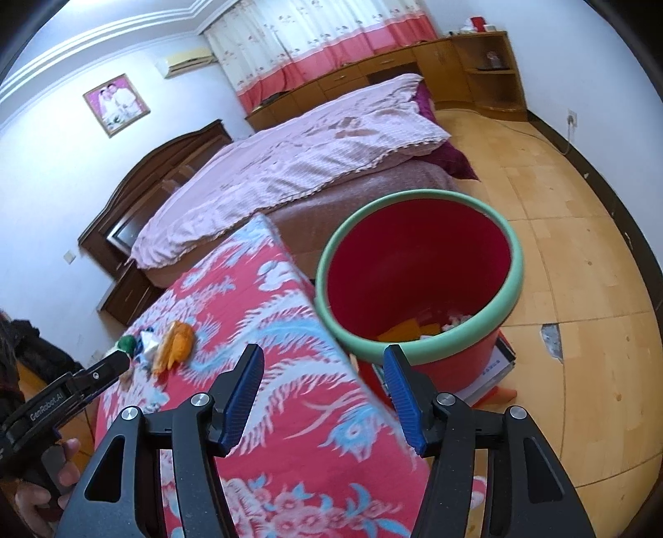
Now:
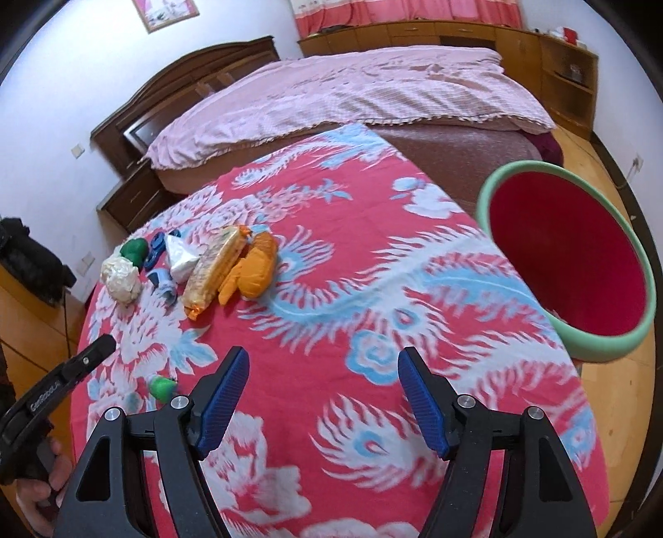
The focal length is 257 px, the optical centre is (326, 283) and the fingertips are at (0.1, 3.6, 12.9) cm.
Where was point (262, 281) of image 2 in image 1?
[182, 351]
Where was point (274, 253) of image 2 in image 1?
[190, 334]
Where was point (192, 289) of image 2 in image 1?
[154, 362]
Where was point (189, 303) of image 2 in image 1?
[153, 370]
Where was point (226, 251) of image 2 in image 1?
[169, 337]
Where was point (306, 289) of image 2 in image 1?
[206, 352]
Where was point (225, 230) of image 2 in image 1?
[171, 324]
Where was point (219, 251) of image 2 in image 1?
[166, 337]
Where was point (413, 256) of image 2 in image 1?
[254, 321]
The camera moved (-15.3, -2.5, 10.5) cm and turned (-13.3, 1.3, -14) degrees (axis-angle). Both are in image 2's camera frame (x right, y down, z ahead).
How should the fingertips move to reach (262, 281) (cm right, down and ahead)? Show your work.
In image 1: (182, 351)
Lens distortion: too large to triangulate
Depth by eye ≈ 18.2 cm
Right of the camera = (x - centre x) × depth / focal length = (262 - 326) × 18.2 / 257 = -4.5 cm
Down from the camera = (y - centre y) × depth / focal length = (281 - 283) × 18.2 / 257 = -0.1 cm
Offset = (right, down, depth) - fingertips = (-4.5, -0.1, 18.2) - (0.1, 3.6, 12.9) = (-4.6, -3.7, 5.3) cm
Between the fingers? no
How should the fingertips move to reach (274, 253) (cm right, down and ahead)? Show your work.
In image 1: (190, 334)
Lens distortion: too large to triangulate
Depth by eye ≈ 19.7 cm
Right of the camera = (x - centre x) × depth / focal length = (274 - 326) × 19.7 / 257 = -4.0 cm
Down from the camera = (y - centre y) × depth / focal length = (253 - 283) × 19.7 / 257 = -2.3 cm
Offset = (right, down, depth) - fingertips = (-4.0, -2.3, 19.7) - (0.1, 3.6, 12.9) = (-4.1, -5.9, 6.8) cm
Between the fingers? no
